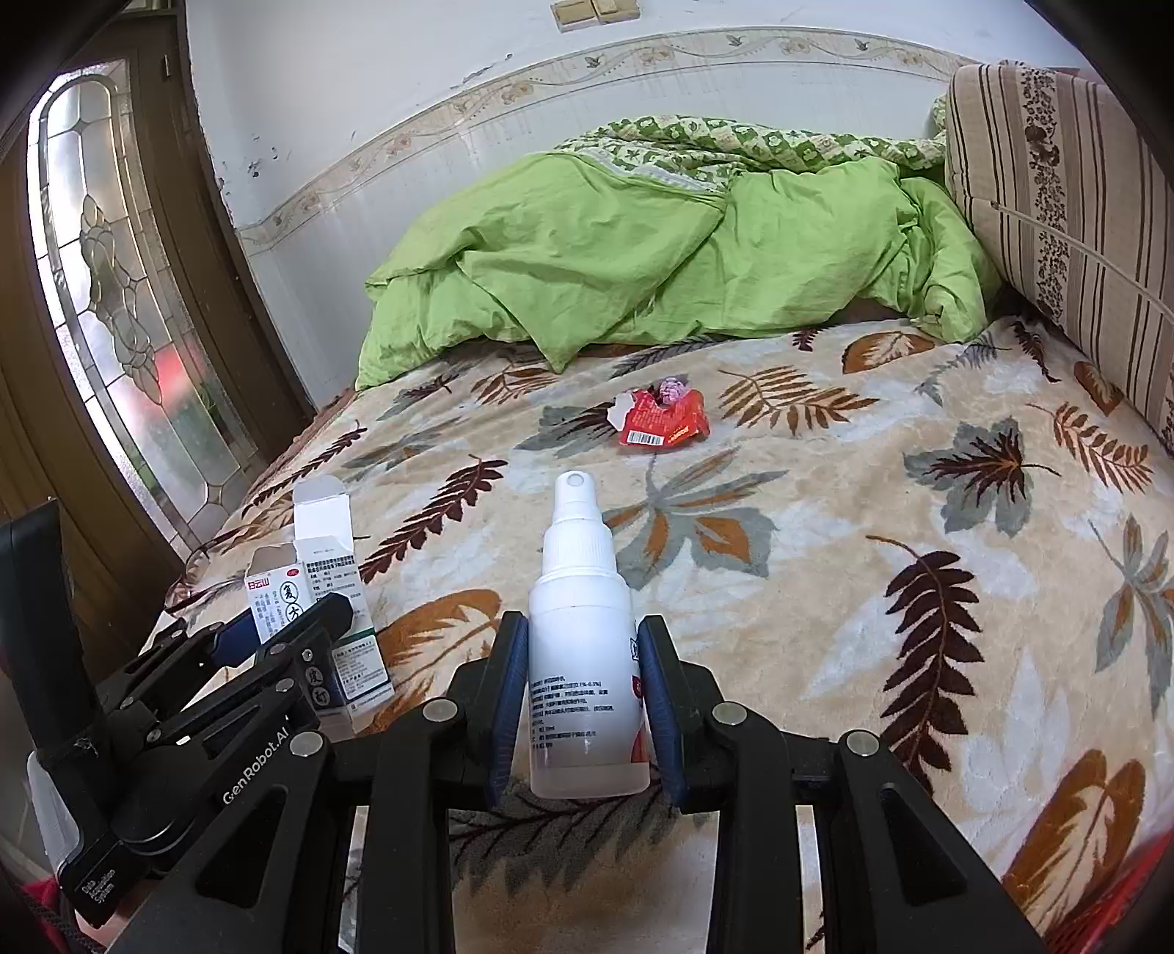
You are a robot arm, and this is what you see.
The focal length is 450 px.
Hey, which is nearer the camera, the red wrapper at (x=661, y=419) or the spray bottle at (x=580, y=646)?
The spray bottle.
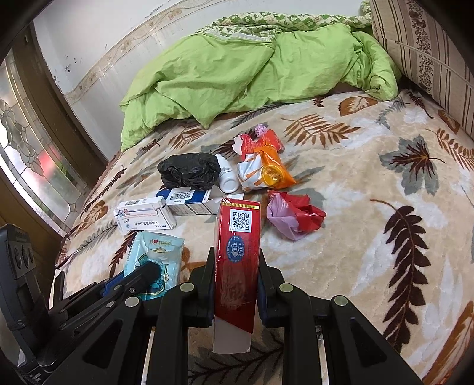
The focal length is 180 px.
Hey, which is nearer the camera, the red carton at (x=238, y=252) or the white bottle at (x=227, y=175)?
The red carton.
